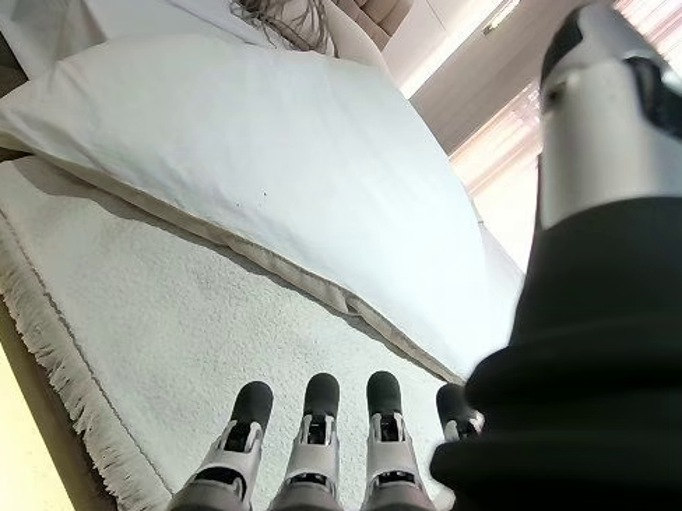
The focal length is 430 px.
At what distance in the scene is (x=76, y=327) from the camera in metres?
0.493

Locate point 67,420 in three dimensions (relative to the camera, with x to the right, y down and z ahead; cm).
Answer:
(-30.5, 18.5, 48.0)

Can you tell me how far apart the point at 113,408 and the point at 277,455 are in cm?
18.2

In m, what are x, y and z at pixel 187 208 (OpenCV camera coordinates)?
(-0.187, -0.057, 0.537)

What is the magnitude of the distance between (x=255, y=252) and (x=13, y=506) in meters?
0.437

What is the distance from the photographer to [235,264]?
55.6 cm

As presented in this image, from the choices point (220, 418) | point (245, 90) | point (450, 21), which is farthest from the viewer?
point (450, 21)

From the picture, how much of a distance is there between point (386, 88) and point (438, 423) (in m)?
0.840

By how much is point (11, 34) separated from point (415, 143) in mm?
794

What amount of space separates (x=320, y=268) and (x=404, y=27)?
8.168 ft

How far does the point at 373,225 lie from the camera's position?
0.707 metres

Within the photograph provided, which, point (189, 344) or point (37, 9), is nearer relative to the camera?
point (189, 344)

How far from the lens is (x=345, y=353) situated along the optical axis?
541 mm

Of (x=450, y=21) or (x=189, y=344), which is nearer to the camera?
(x=189, y=344)

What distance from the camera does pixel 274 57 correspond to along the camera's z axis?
0.851 m

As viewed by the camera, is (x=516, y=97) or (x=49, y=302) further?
(x=516, y=97)

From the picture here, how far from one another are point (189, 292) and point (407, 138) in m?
0.682

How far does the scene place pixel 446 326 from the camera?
661 mm

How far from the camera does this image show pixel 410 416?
536mm

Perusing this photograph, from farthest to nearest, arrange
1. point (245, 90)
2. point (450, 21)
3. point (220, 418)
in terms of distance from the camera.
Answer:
point (450, 21) > point (245, 90) > point (220, 418)

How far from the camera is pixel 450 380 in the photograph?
24.19 inches

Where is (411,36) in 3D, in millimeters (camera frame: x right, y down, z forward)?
(433, -1332, 2718)

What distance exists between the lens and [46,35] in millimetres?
766
